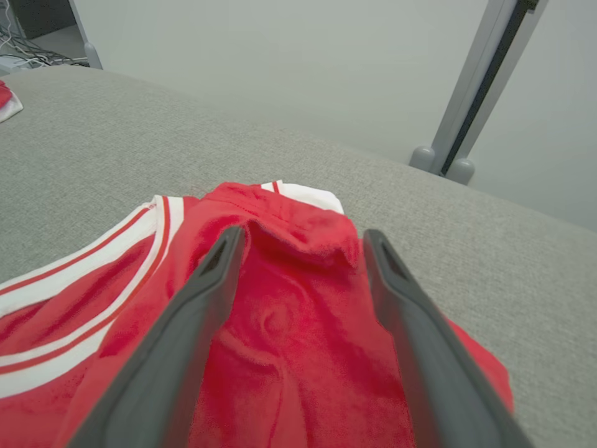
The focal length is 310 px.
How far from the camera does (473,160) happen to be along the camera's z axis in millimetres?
513

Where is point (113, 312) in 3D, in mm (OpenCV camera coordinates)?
(-94, 45, 155)

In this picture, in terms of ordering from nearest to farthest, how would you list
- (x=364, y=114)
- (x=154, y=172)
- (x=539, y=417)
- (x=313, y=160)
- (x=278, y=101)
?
(x=539, y=417)
(x=154, y=172)
(x=313, y=160)
(x=364, y=114)
(x=278, y=101)

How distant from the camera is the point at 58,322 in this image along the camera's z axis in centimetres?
15.4

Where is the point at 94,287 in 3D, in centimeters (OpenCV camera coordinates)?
(-11.1, 3.5, 16.7)

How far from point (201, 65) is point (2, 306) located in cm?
67.7

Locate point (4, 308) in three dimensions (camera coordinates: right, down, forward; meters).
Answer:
(-0.154, 0.045, 0.157)

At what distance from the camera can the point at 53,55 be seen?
1422 mm

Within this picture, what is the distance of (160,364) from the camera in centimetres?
6.2

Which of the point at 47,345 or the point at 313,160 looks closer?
the point at 47,345

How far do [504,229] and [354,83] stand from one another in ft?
1.315

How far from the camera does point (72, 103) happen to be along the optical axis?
0.346 metres

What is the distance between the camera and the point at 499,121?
0.457 meters

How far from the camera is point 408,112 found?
0.520 meters

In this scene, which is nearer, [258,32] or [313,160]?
[313,160]

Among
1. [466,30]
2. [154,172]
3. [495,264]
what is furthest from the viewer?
[466,30]

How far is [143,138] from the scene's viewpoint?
0.292m

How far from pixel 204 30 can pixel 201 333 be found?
28.69 inches

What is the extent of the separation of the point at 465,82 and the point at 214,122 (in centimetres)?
38.1

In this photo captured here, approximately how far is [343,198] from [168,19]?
26.91 inches

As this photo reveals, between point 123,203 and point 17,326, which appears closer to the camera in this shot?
point 17,326

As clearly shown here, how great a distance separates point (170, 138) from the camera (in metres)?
0.296

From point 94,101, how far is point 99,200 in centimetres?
20.3
